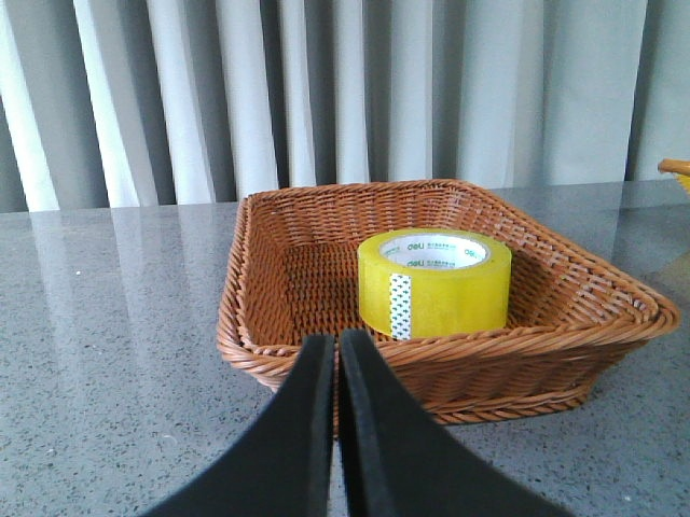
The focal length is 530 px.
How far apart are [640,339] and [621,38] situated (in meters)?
0.590

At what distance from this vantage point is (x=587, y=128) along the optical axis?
0.764 metres

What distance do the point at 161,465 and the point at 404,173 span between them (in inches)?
22.84

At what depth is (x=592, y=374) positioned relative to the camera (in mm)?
290

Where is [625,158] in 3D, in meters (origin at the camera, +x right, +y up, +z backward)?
(0.407, 0.110, -0.775)

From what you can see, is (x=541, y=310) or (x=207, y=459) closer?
(x=207, y=459)

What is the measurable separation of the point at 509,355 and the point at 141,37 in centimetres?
66.2

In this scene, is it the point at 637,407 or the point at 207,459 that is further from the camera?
the point at 637,407

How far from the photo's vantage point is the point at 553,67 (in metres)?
0.738

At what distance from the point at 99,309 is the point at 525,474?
350mm

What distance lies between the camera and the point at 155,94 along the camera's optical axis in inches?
29.16

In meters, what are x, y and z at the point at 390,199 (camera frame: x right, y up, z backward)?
(0.048, 0.037, -0.559)

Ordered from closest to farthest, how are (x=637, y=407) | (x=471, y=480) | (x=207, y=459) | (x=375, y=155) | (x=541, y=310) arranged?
(x=471, y=480), (x=207, y=459), (x=637, y=407), (x=541, y=310), (x=375, y=155)

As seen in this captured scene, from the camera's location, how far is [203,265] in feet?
1.741

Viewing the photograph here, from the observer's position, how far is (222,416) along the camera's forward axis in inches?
12.11

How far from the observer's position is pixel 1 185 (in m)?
0.748

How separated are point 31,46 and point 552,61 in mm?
684

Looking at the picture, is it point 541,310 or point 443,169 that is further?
point 443,169

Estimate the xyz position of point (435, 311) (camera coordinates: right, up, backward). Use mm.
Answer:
(58, -50, -341)

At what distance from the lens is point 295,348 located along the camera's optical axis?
9.52 inches

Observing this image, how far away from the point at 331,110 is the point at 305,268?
340mm

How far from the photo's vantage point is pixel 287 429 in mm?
75

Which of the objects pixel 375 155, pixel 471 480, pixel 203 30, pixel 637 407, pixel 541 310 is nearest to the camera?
pixel 471 480
